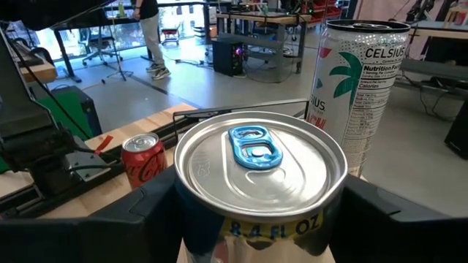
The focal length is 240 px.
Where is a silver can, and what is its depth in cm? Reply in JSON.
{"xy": [260, 164], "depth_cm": 7.2}
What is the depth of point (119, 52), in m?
3.930
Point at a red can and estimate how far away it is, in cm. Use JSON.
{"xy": [143, 155], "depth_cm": 34.7}
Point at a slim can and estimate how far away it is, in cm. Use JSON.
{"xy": [363, 44], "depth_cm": 14.9}
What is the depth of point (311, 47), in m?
4.619
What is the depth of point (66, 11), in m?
0.143
